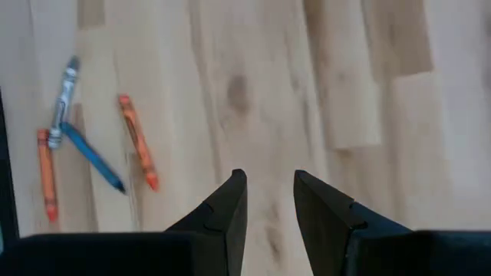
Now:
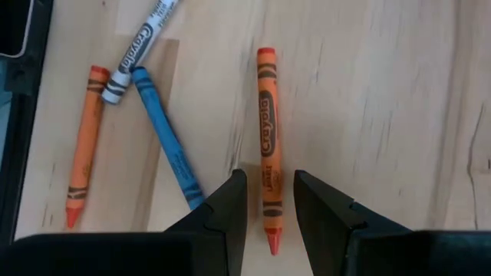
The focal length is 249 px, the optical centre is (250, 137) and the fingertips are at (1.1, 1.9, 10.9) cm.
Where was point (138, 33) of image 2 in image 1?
[57, 104]
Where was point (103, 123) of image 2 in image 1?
[54, 161]
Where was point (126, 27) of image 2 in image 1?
[49, 102]
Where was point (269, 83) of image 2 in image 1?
[128, 113]
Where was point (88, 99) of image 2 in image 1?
[40, 150]
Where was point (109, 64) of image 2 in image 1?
[46, 126]
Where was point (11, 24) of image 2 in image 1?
out of view
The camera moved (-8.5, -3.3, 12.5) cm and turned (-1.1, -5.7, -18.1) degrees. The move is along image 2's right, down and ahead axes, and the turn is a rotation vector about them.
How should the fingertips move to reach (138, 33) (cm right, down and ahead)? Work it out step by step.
Same point in image 1: (57, 104)
Lens distortion: small, but the shift is too small to rely on once the turn is undone
Estimated depth ≈ 13.0 cm
Right of the camera = (x - centre x) · depth / focal length = (138 - 250) · 13.0 / 249 = -5.8 cm
Down from the camera = (y - centre y) · depth / focal length = (33 - 137) · 13.0 / 249 = -5.4 cm
From the fingertips = (right, down, depth) - fingertips = (-5.8, -5.4, 13.0) - (1.1, 1.9, 10.9) = (-6.9, -7.3, 2.1) cm
If I closed now, would that point be between the fingertips? no
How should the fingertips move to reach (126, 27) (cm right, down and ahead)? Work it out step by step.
Same point in image 1: (49, 102)
Lens distortion: small
Corrected for the turn = (49, 102) rotated by (1.1, 5.7, 18.1) degrees = (105, 46)
Shift in x = 105 - 126 = -21 px
Pixels from centre = 105 - 250 = -145 px
Depth = (focal length · move right - pixels from centre · move ahead) / shift = (249 · (-8.5) - (-145) · 12.5) / (-21) = (-2116.5 - (-1812.5)) / (-21) = -304 / (-21) = 14.5 cm
Right of the camera = (x - centre x) · depth / focal length = (126 - 250) · 14.5 / 249 = -7.2 cm
Down from the camera = (y - centre y) · depth / focal length = (27 - 137) · 14.5 / 249 = -6.4 cm
From the fingertips = (right, down, depth) - fingertips = (-7.2, -6.4, 14.5) - (1.1, 1.9, 10.9) = (-8.3, -8.3, 3.6) cm
If I closed now, would that point be between the fingertips? no
